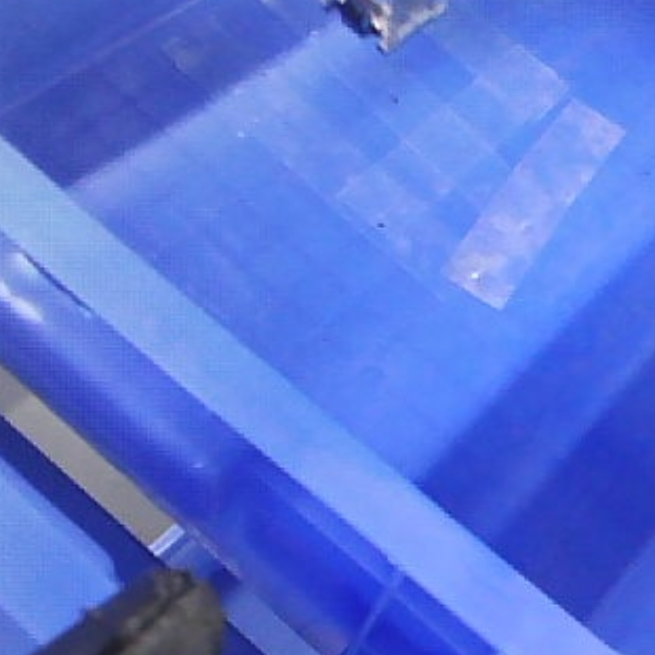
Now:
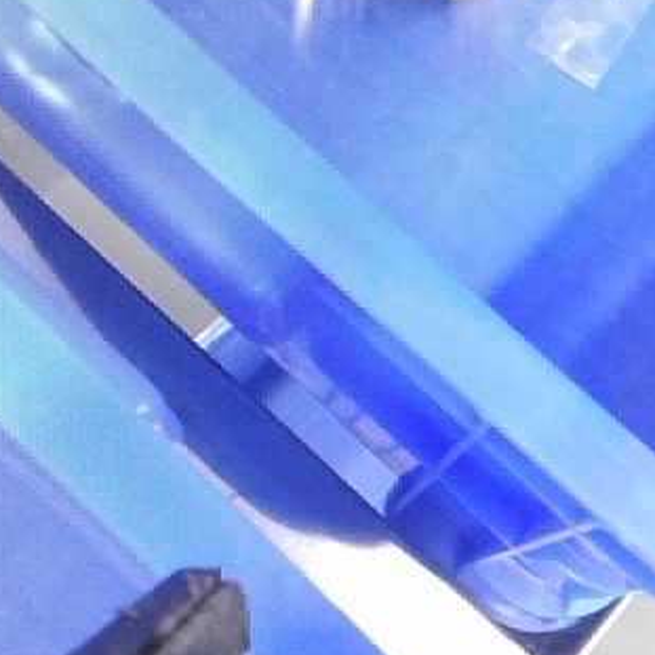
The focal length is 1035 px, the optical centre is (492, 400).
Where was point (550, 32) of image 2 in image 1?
[461, 264]
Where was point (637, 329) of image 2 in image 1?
[548, 517]
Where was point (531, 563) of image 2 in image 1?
out of view
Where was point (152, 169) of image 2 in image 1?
[111, 369]
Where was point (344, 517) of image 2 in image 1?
out of view
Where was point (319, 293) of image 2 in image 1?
[252, 469]
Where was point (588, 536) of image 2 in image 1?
out of view
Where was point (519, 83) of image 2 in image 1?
[434, 306]
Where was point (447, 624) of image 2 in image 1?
out of view
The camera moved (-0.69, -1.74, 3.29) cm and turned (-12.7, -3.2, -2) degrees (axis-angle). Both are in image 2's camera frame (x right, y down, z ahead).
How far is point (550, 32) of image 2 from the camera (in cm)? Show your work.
Match in image 1: (461, 264)
Lens distortion: small
With the camera's turn undone = (461, 264) rotated by (12.7, 3.2, 2) degrees = (528, 19)
Parallax in x = 528 - 550 = -22 px
Pixels from centre = 528 - 492 = 36 px
Depth = (focal length * move right - pixels from centre * move ahead) / parallax = (1035 * (-0.69) - 36 * 3.29) / (-22) = (-714.15 - 118.44) / (-22) = -832.59 / (-22) = 37.8 cm
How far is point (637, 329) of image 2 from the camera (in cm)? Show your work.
Match in image 1: (548, 517)
Lens distortion: small
With the camera's turn undone = (548, 517) rotated by (12.7, 3.2, 2) degrees = (606, 290)
Parallax in y = 290 - 329 = -39 px
Pixels from centre = 290 - 400 = -110 px
Depth = (focal length * move down - pixels from centre * move ahead) / parallax = (1035 * (-1.74) - (-110) * 3.29) / (-39) = (-1800.9 - (-361.9)) / (-39) = -1439 / (-39) = 36.9 cm
